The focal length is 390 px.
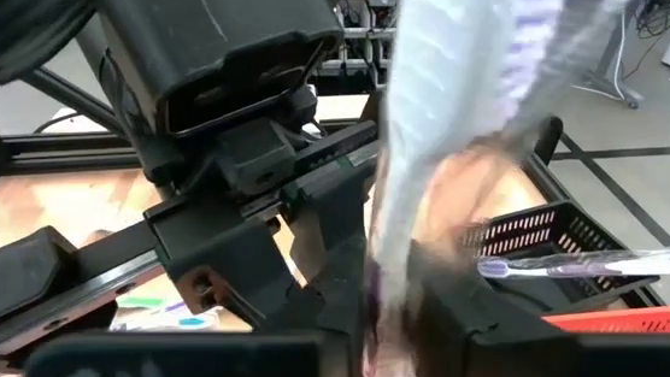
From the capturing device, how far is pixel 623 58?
2.528 metres

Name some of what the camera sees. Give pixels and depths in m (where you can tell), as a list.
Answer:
- clear wrapper (459,123)
- wrapped toothbrush (591,265): 0.347 m

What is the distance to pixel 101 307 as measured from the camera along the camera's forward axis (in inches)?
5.05

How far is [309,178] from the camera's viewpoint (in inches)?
5.50

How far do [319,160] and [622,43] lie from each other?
3.061 metres

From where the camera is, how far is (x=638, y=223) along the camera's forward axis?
1.626 metres

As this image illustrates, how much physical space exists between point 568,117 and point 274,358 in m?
2.724

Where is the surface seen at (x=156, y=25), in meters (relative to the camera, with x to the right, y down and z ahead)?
(-0.040, -0.036, 0.086)

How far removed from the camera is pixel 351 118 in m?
0.614

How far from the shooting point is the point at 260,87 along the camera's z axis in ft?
0.371

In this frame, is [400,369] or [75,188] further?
[75,188]

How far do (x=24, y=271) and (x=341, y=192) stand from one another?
9.3 centimetres

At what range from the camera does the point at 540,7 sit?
7.2 cm

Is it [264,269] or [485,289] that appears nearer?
[485,289]

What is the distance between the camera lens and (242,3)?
0.295 ft

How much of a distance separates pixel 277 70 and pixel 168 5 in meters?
0.032

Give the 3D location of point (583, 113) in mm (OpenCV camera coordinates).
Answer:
(1536, -461, 2354)

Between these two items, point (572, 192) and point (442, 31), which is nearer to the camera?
point (442, 31)
